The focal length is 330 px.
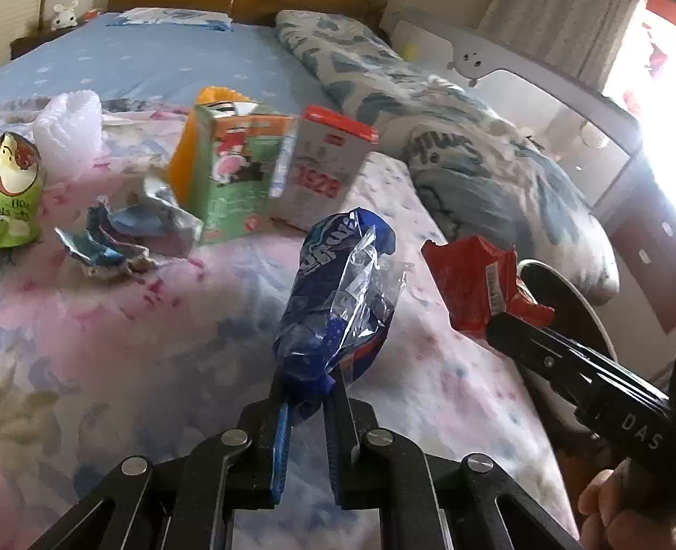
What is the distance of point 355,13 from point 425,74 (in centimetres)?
116.9

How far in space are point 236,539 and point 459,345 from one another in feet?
0.601

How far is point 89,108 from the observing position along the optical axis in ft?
0.559

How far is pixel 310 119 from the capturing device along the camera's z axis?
0.183 m

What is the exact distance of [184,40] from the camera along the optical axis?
0.929 metres

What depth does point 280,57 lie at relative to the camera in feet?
3.416

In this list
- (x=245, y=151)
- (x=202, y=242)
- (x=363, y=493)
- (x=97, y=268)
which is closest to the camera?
(x=363, y=493)

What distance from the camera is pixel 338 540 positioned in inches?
4.21

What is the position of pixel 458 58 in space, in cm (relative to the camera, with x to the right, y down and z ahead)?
(58.6, -100.2, 120.9)

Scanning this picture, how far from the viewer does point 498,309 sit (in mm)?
152

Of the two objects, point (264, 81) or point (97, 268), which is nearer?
point (97, 268)

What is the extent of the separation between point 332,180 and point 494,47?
137.7 cm

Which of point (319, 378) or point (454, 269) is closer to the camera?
point (319, 378)

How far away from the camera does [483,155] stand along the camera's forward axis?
457mm

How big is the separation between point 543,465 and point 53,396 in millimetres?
294

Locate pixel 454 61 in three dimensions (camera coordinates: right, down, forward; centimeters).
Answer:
(57.1, -99.7, 123.5)

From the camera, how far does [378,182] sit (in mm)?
341

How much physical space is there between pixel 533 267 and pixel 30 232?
463 mm

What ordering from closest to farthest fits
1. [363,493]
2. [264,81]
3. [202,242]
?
[363,493] < [202,242] < [264,81]

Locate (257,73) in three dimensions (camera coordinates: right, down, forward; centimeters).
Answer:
(-21.3, -57.9, 79.0)

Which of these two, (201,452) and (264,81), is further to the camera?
(264,81)

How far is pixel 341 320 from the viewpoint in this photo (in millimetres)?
114

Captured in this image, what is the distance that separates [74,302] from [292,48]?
1407 mm
